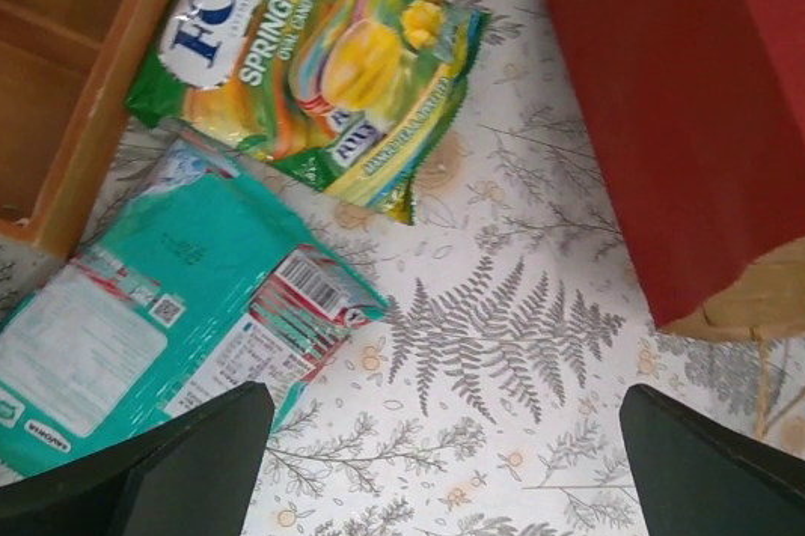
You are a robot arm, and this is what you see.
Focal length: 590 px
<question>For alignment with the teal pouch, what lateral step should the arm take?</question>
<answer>About 4.5 inches left.</answer>
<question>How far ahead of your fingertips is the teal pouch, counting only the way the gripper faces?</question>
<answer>4.2 inches forward.</answer>
